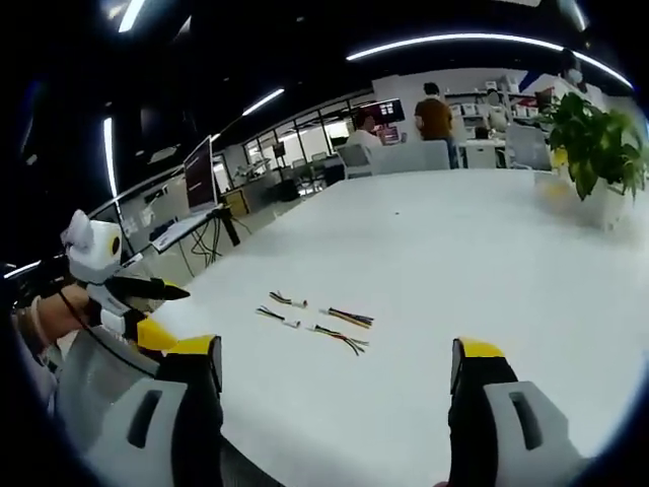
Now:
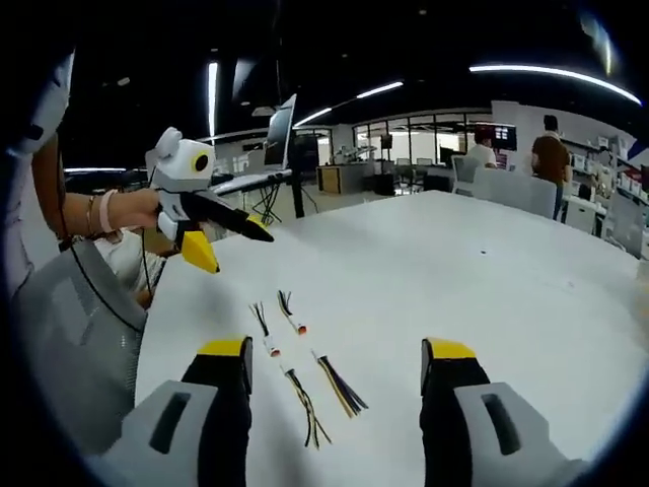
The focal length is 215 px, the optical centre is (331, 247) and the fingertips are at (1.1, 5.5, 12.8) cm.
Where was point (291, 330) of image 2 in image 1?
[296, 308]
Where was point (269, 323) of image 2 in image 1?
[278, 312]
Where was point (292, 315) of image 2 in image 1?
[291, 300]
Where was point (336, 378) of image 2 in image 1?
[347, 315]
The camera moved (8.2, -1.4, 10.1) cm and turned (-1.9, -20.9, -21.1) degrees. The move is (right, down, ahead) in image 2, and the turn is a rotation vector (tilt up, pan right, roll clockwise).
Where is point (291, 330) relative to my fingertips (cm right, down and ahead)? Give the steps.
In image 1: (296, 308)
Lens distortion: small
With the camera's turn undone = (296, 308) rotated by (1.9, 20.9, 21.1) degrees = (355, 298)
Shift in x = 355 − 291 = 64 px
Pixels from centre = 355 − 331 = 24 px
Depth = (focal length × move right − pixels from centre × move ahead) ÷ shift = (215 × 8.2 − 24 × 10.1) ÷ 64 = (1763 − 242.4) ÷ 64 = 1520.6 ÷ 64 = 23.8 cm
Right of the camera ≈ -4.8 cm
Down from the camera ≈ 9.8 cm
Offset = (right, down, depth) − fingertips = (-4.8, 9.8, 23.8) − (1.1, 5.5, 12.8) = (-5.9, 4.3, 11.0) cm
Between the fingers? no
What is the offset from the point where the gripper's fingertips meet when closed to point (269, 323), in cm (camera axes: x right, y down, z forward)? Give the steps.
In image 1: (278, 312)
Lens distortion: small
With the camera's turn undone = (278, 312) rotated by (1.9, 20.9, 21.1) degrees = (338, 294)
Shift in x = 338 − 269 = 69 px
Pixels from centre = 338 − 331 = 7 px
Depth = (focal length × move right − pixels from centre × move ahead) ÷ shift = (215 × 8.2 − 7 × 10.1) ÷ 69 = (1763 − 70.7) ÷ 69 = 1692.3 ÷ 69 = 24.5 cm
Right of the camera ≈ -7.7 cm
Down from the camera ≈ 9.3 cm
Offset = (right, down, depth) − fingertips = (-7.7, 9.3, 24.5) − (1.1, 5.5, 12.8) = (-8.8, 3.8, 11.7) cm
Between the fingers? no
